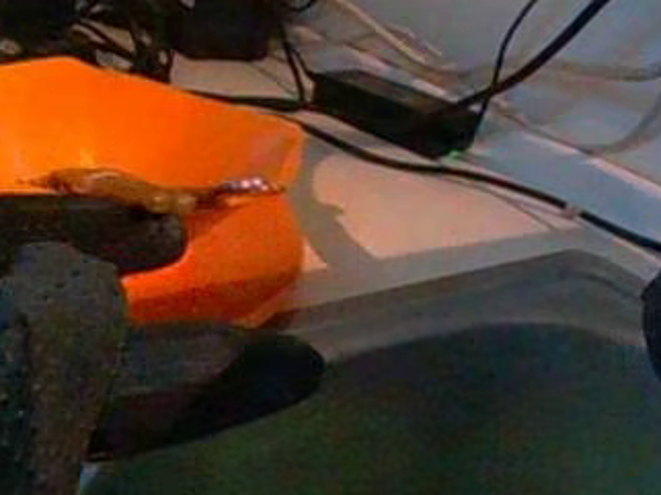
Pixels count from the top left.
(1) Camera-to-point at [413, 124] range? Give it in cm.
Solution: 60
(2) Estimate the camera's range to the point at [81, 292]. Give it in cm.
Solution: 9
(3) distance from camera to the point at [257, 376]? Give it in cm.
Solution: 17
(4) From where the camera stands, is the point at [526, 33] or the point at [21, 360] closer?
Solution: point at [21, 360]
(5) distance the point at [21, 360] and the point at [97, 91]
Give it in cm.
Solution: 40
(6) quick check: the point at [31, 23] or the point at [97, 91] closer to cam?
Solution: point at [97, 91]
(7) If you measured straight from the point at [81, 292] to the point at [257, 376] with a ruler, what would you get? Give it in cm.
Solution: 9
